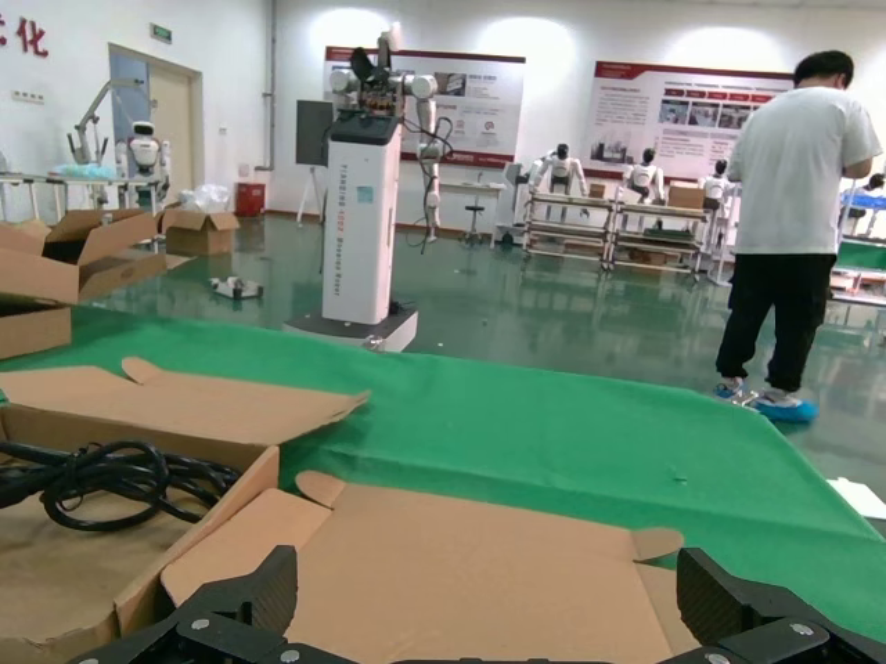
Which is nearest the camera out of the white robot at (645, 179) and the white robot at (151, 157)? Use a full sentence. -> Of the white robot at (645, 179) and the white robot at (151, 157), nearest the camera position is the white robot at (151, 157).
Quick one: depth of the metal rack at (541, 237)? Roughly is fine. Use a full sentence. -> From the lens, the metal rack at (541, 237) is about 6748 mm away.
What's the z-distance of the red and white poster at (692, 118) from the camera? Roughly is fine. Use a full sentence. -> In camera coordinates, the red and white poster at (692, 118) has a depth of 6328 mm.
